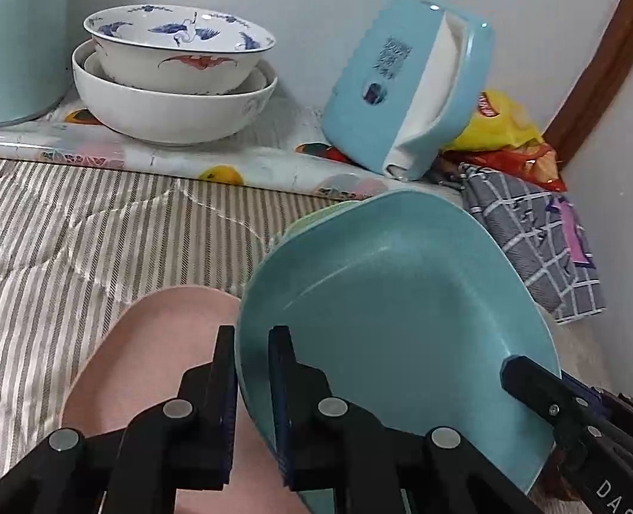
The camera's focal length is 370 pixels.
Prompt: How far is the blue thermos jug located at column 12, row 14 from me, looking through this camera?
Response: About 17.7cm.

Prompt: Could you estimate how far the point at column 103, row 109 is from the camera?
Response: About 23.6cm.

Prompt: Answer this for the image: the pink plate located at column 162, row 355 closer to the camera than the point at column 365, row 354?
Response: No.

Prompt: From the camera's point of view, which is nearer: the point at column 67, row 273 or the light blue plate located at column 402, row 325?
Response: The light blue plate located at column 402, row 325.

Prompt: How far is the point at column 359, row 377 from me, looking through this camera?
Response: About 14.3cm.

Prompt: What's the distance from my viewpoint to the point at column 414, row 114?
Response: About 33.4cm.

